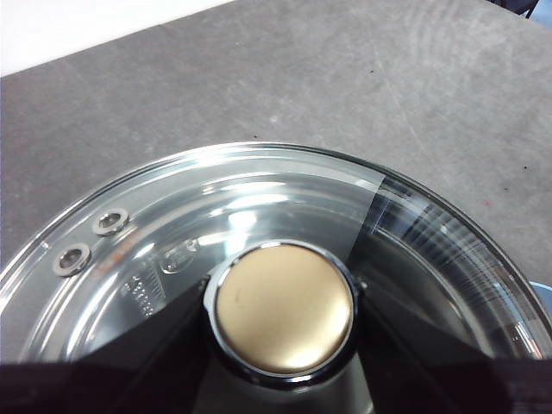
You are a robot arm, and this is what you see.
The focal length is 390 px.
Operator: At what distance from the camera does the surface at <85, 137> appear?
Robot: 455 millimetres
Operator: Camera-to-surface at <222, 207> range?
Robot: 175 millimetres
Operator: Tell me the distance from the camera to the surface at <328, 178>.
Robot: 178 millimetres
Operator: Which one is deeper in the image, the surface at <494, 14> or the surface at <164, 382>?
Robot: the surface at <494, 14>
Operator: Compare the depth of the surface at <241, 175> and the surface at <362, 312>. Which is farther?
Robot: the surface at <241, 175>
